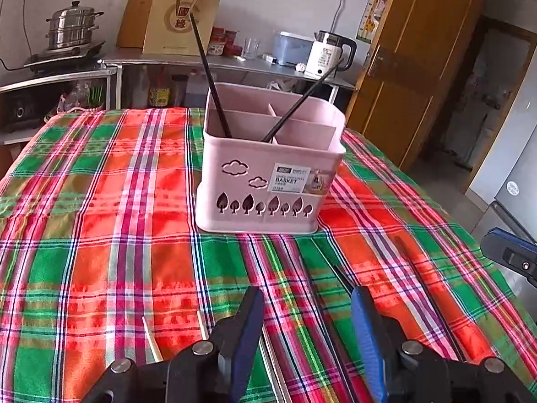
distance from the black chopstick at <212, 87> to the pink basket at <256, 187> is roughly 4.4 in
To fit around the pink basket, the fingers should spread 5.4 in.
